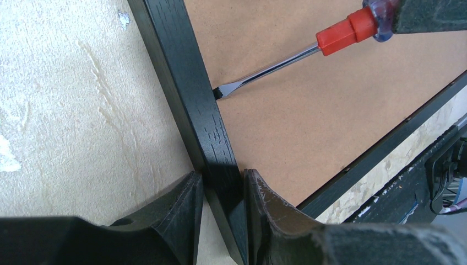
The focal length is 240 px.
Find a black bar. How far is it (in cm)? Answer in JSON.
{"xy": [161, 16], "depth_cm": 10.9}
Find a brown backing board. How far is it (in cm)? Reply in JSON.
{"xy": [307, 117], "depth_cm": 17.7}
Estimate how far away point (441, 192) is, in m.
0.384
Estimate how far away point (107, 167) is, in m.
0.126
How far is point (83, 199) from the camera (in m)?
0.122
